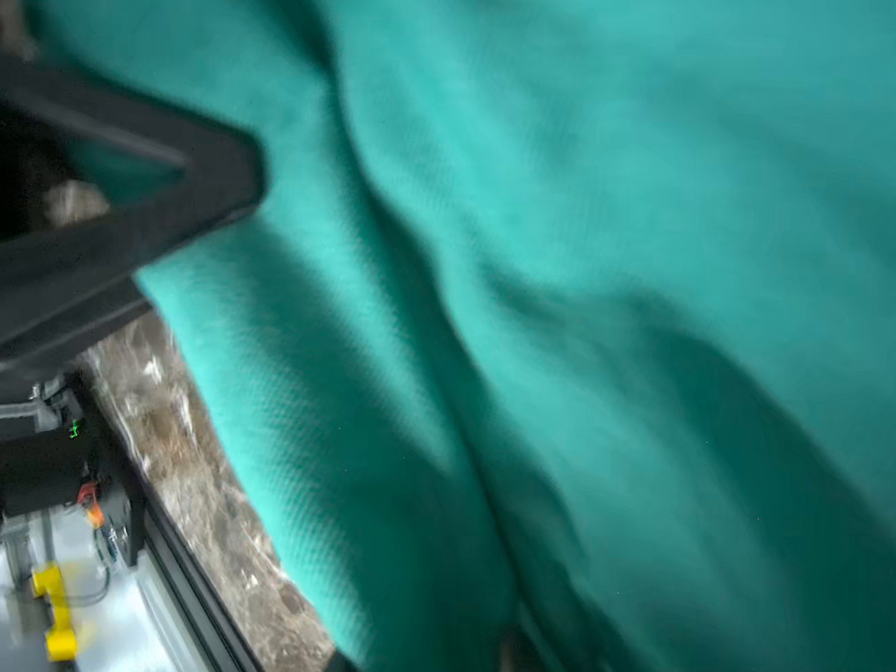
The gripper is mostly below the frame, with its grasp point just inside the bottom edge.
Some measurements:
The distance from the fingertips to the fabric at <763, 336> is 80 mm.
